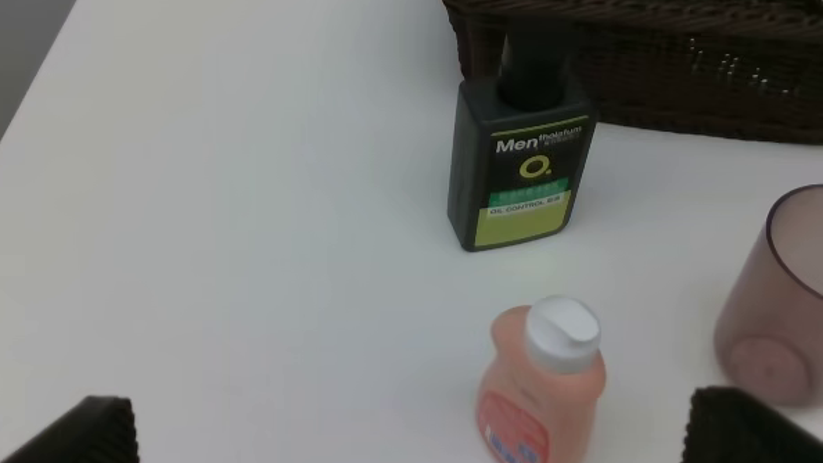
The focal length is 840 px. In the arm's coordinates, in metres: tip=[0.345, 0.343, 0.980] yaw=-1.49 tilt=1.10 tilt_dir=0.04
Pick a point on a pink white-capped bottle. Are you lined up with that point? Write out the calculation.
Pink white-capped bottle: at (539, 397)
Spot straight below the gripper: below the image
Error right in the image ~ 0.081 m
Error up in the image ~ 0.124 m
Image right, in the arm's axes = (cos(yaw), sin(yaw)) = (cos(-1.49), sin(-1.49)) = (0.081, -0.997)
Image up, in the arm's axes = (-sin(yaw), cos(yaw)) = (0.997, 0.081)
Move = error right * image right + error up * image up = 0.081 * (0.081, -0.997) + 0.124 * (0.997, 0.081) = (0.130, -0.071) m
New position = tip + move = (0.345, 0.343) + (0.130, -0.071) = (0.475, 0.272) m
Length of the move = sqrt(0.130**2 + (-0.071)**2) = 0.148 m
Lined up (within 0.02 m)? 0.148 >= 0.02, so no
